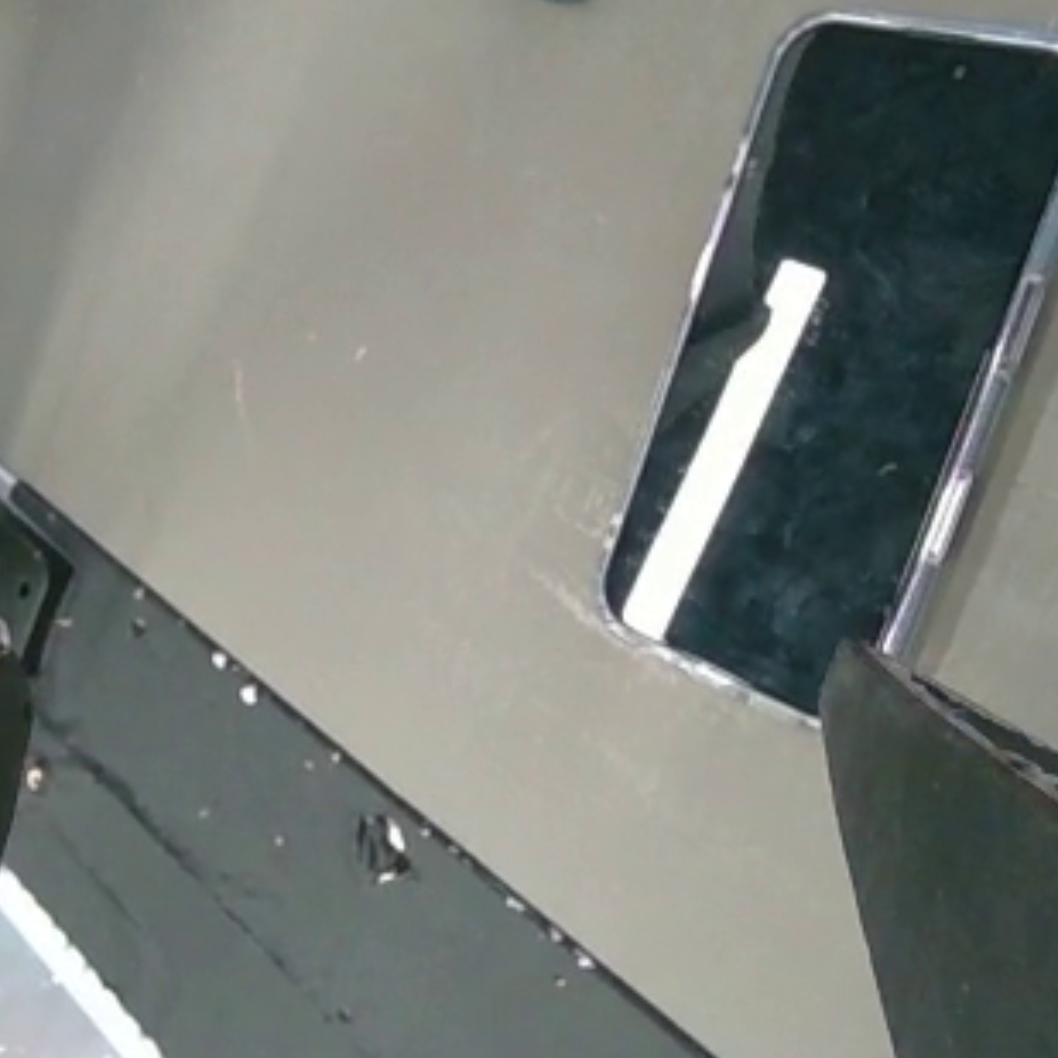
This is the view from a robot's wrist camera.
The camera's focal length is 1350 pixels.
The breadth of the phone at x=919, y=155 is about 76 millimetres.
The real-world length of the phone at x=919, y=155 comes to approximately 148 millimetres.
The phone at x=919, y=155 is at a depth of 284 millimetres.
